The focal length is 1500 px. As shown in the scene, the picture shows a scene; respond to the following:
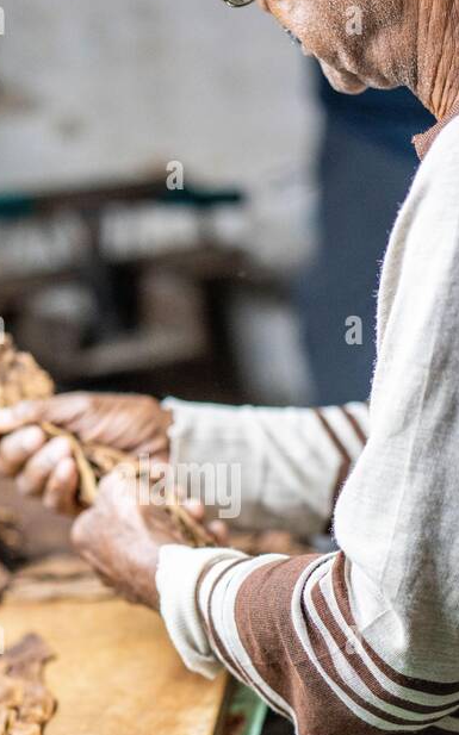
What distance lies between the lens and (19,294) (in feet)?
18.1

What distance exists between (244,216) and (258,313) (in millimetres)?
368

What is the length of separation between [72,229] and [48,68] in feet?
1.86

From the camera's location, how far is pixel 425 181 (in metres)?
1.45

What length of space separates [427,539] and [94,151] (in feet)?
14.2

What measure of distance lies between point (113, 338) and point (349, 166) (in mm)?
2204

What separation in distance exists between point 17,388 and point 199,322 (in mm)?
3370

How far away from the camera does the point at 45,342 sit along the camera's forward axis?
5.54 meters

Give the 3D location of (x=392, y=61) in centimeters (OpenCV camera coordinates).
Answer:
(17, -32, 164)

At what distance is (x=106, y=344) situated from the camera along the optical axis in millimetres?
5503

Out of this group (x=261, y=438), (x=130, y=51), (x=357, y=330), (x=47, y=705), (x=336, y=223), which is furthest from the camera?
(x=130, y=51)

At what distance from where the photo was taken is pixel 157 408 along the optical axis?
2.35 metres

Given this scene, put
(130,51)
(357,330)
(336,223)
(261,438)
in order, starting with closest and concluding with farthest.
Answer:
(261,438)
(357,330)
(336,223)
(130,51)

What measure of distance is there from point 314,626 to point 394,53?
0.61 meters

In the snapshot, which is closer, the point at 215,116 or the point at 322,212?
the point at 322,212

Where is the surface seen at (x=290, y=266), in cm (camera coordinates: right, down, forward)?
(22, -37, 563)

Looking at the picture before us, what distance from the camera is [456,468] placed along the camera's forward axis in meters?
1.40

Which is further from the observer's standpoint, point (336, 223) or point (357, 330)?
point (336, 223)

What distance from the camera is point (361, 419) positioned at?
2264 millimetres

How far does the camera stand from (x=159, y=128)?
18.2 ft

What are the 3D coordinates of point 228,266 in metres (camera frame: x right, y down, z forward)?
(-0.01, -0.37, 5.69)

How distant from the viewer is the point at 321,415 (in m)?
2.30

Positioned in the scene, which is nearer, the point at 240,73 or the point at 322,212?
the point at 322,212
